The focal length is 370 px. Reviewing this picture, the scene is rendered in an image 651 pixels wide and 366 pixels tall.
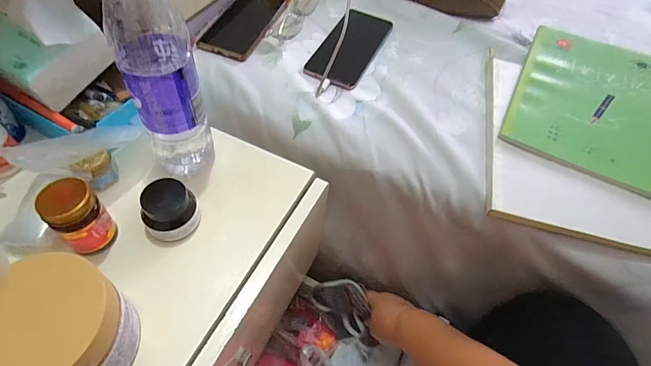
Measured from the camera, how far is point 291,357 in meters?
0.54

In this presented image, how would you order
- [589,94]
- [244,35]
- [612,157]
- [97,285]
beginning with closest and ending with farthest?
[97,285], [612,157], [589,94], [244,35]

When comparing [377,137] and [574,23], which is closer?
[377,137]

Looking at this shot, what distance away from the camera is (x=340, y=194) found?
19.37 inches

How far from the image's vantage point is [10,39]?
354 millimetres

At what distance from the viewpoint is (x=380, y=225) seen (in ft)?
1.63

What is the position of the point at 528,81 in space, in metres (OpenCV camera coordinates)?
(0.261, -0.130, 0.491)

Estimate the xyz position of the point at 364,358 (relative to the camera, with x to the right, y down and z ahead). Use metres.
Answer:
(0.056, 0.253, 0.545)

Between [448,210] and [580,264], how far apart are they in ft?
0.46

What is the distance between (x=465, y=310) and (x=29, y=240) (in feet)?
1.70

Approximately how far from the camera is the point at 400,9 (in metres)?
0.58

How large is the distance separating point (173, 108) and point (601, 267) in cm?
45.0

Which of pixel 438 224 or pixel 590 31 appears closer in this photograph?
pixel 438 224

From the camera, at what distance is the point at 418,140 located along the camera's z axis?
0.44 m

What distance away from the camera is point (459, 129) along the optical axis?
45.5 cm

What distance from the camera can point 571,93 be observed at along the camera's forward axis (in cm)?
48.2

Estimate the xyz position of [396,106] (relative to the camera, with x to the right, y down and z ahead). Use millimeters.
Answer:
(89, -96, 471)

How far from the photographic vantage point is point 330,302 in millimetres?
567

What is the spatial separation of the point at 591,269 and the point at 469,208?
0.435ft

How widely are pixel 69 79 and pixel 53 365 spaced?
0.29 m

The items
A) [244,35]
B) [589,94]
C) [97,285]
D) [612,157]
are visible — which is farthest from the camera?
[244,35]

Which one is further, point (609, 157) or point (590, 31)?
point (590, 31)
